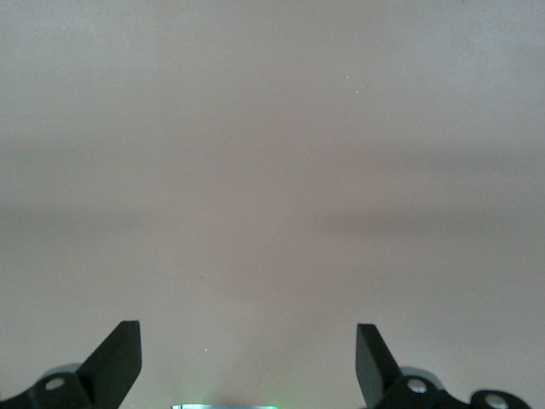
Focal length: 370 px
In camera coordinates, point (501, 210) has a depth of 21.3 inches.
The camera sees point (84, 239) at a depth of 22.0 inches.
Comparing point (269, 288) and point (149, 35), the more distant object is point (269, 288).
